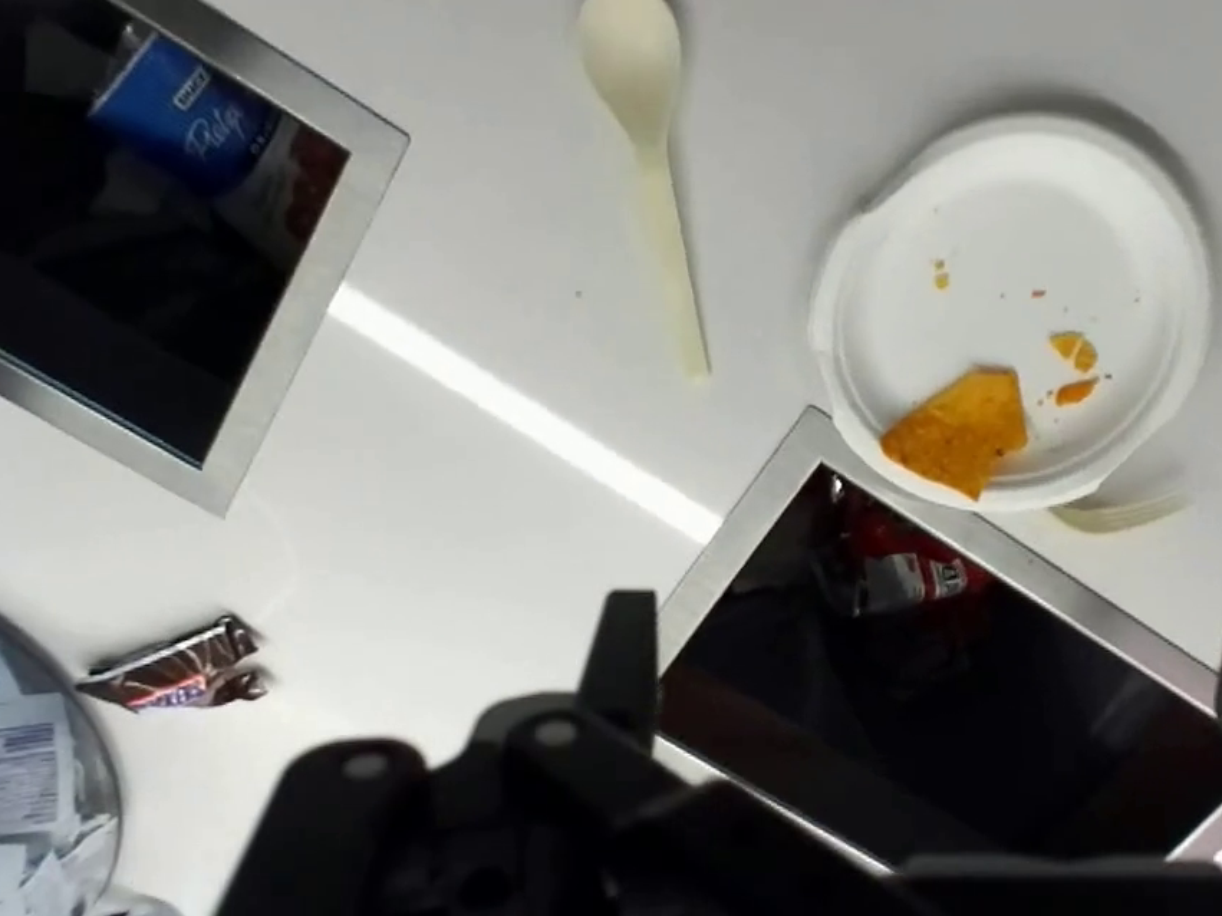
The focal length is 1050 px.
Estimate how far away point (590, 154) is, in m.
0.393
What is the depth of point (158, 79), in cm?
57.7
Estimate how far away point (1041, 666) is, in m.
0.756
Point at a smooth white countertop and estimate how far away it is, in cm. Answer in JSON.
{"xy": [457, 503], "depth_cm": 44.9}
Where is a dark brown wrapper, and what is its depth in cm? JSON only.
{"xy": [177, 668], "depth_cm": 46.9}
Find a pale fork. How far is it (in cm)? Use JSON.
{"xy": [1126, 514], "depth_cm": 43.8}
